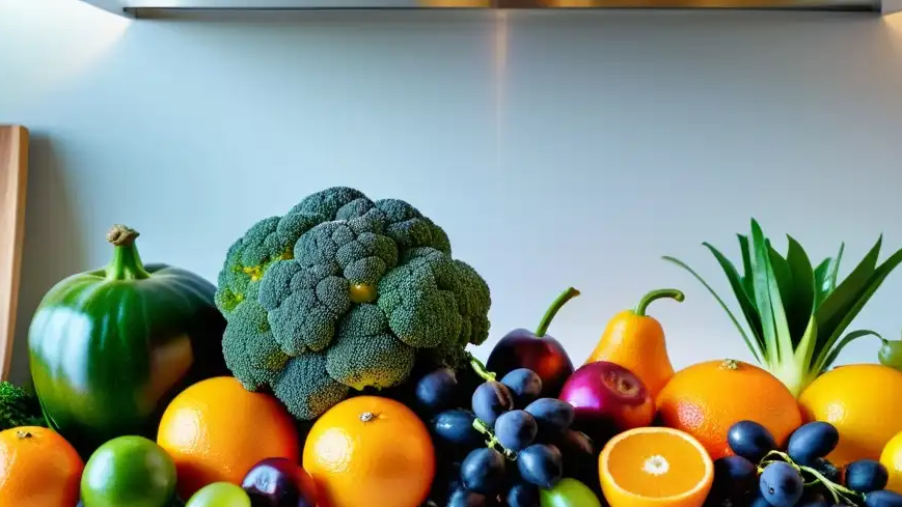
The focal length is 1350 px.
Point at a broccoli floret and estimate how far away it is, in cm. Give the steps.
Pixel: (351, 301)
Edge pixels: (225, 339), (470, 266)
Size in the image = sqrt((470 - 225)**2 + (339 - 266)**2) = 256 px
Actual size ~ 15.5 cm
Depth = focal length * actual size / size in the image = 1350 * 15.5 / 256 = 81.7 cm
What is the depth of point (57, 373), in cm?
85.7
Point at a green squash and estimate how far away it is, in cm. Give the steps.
Pixel: (121, 346)
Edge pixels: (47, 421), (191, 274)
Size in the image = sqrt((191 - 47)**2 + (421 - 274)**2) = 206 px
Actual size ~ 13.1 cm
Depth = focal length * actual size / size in the image = 1350 * 13.1 / 206 = 85.8 cm
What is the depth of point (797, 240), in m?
1.103
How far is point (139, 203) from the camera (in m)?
1.090
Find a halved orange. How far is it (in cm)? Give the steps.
Pixel: (655, 478)
Edge pixels: (600, 469), (710, 487)
Size in the image = sqrt((710 - 600)**2 + (487 - 469)**2) = 111 px
Actual size ~ 6.6 cm
Depth = focal length * actual size / size in the image = 1350 * 6.6 / 111 = 80.3 cm
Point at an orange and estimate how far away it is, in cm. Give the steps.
Pixel: (727, 402)
Edge pixels: (656, 400), (798, 406)
Size in the image = sqrt((798 - 656)**2 + (406 - 400)**2) = 142 px
Actual size ~ 8.8 cm
Depth = focal length * actual size / size in the image = 1350 * 8.8 / 142 = 83.7 cm
